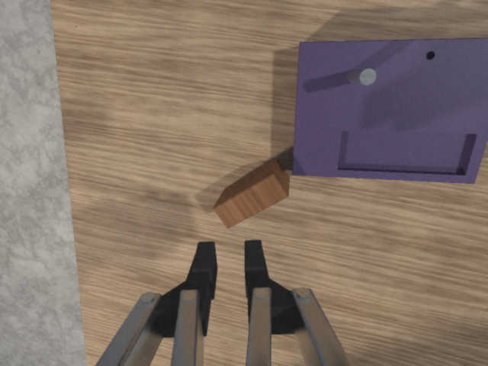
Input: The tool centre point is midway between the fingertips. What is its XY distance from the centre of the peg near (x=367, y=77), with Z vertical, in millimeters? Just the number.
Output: 100
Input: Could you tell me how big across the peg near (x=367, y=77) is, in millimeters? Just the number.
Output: 8
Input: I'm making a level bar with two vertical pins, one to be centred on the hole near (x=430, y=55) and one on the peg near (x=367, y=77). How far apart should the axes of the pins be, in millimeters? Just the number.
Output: 41
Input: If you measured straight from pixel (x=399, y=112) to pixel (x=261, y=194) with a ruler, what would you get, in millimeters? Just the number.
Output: 99
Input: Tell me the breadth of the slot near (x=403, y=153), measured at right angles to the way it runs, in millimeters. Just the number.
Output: 26
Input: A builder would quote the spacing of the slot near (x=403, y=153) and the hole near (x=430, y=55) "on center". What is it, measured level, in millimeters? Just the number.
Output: 57
